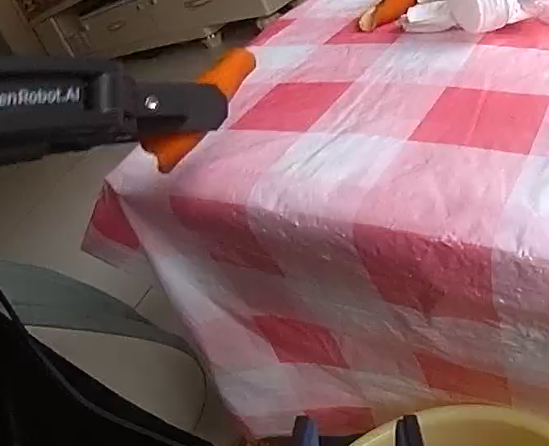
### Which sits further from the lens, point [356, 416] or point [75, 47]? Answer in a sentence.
Between point [356, 416] and point [75, 47], the one that lies farther from the camera is point [75, 47].

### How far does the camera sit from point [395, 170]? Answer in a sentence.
The range from the camera to point [395, 170] is 20.9 cm.

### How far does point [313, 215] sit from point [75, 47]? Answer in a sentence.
Point [75, 47] and point [313, 215] are 261.3 cm apart.

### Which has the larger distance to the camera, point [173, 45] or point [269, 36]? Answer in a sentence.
Of point [173, 45] and point [269, 36], the one sitting further away is point [173, 45].

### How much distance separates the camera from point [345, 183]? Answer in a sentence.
The estimated depth of point [345, 183] from the camera is 21.3 cm.

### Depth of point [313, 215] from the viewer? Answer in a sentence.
The camera is separated from point [313, 215] by 21.1 cm.

